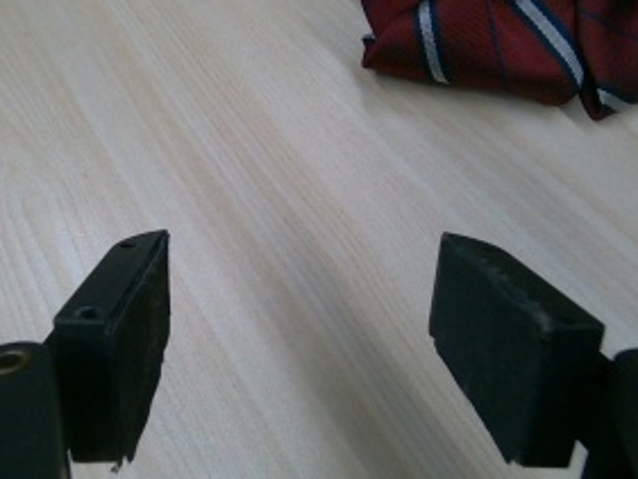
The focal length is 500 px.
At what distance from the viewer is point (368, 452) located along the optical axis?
14.7cm

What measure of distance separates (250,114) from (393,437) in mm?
119

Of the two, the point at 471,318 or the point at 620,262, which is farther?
the point at 620,262

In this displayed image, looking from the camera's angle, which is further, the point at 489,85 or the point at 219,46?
the point at 219,46

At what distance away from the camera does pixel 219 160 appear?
0.18 metres

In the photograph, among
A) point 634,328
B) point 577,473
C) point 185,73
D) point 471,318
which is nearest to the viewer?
point 471,318

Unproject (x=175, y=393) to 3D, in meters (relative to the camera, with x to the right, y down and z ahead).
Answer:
(-0.046, 0.050, 0.155)

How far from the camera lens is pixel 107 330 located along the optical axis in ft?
0.21

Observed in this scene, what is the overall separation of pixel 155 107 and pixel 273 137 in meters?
0.05

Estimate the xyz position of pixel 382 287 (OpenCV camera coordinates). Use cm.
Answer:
(1.9, 1.5, 16.1)

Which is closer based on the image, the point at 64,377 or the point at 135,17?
the point at 64,377

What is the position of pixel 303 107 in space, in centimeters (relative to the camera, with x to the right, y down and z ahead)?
(-0.6, -4.8, 18.1)

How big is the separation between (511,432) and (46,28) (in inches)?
9.00

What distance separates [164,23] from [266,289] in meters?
0.12

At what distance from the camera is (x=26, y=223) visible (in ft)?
0.58

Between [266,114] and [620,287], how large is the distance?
0.12 metres

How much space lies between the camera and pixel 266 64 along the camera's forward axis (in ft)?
0.61

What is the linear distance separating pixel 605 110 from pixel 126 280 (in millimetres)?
157

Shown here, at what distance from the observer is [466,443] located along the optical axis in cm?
14.7

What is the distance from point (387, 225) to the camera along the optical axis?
0.17 metres

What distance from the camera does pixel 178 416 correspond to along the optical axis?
153mm

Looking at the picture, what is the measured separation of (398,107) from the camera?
0.18 meters

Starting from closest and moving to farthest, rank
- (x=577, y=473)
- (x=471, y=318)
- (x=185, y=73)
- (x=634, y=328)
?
(x=471, y=318)
(x=577, y=473)
(x=634, y=328)
(x=185, y=73)
